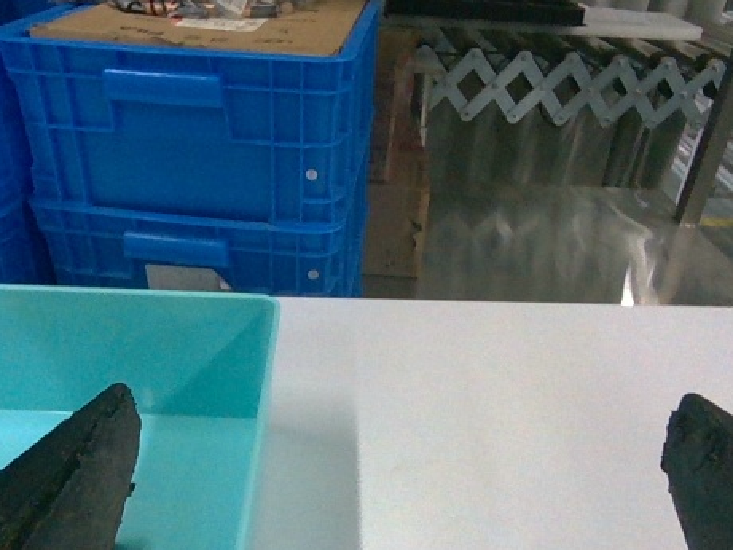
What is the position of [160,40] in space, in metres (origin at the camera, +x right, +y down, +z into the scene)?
(-0.196, -0.221, 0.594)

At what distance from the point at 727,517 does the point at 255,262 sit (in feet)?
1.874

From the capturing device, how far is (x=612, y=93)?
1.552m

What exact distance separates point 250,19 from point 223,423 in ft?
1.630

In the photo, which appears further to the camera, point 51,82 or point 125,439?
point 51,82

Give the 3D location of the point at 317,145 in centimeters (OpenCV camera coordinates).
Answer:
(-4.5, -11.6, 57.5)

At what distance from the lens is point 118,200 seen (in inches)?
24.30

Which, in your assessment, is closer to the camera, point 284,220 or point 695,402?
point 695,402

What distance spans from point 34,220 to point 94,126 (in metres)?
0.139

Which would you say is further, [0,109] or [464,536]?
[0,109]

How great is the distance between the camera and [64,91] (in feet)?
1.841

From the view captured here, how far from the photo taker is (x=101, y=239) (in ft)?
2.089

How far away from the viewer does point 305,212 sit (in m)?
0.609

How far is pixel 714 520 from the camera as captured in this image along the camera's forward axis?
9.0 cm

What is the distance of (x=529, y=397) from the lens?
49.9cm

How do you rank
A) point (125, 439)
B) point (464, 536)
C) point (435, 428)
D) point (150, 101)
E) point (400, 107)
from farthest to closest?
point (400, 107)
point (150, 101)
point (435, 428)
point (464, 536)
point (125, 439)

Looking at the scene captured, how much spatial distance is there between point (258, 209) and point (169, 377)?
0.231 metres

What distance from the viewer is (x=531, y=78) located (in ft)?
4.819

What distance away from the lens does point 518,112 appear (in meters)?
1.501

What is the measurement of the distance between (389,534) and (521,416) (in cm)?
14.8

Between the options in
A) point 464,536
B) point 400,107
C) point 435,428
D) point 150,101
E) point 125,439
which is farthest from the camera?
point 400,107

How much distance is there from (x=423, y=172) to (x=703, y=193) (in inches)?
25.97

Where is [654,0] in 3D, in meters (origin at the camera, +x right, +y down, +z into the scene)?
(0.897, -0.859, 2.022)
